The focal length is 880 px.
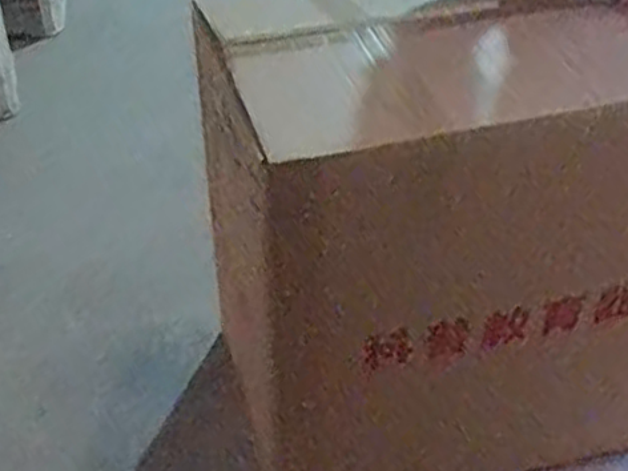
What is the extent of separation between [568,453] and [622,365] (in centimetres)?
16.1

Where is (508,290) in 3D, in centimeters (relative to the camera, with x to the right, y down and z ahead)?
(23.1, 6.6, 108.7)

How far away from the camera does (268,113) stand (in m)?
1.011

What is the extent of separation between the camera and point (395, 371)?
1.126 m

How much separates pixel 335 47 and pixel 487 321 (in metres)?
0.381

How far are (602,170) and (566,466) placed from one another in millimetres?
490

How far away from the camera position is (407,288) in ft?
3.520

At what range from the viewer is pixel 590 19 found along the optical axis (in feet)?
3.588

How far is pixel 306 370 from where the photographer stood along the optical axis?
3.757ft

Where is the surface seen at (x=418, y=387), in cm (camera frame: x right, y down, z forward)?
(12.9, 19.2, 113.5)

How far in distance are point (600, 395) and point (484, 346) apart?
211mm

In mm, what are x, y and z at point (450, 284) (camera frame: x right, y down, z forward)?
(160, 58, 1072)

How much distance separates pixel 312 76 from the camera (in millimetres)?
1019

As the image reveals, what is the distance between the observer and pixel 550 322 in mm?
1118

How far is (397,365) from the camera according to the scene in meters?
1.122

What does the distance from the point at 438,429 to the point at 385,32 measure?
51.0 centimetres

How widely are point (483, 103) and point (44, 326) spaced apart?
40.54 inches

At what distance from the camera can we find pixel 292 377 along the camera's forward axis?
3.775ft
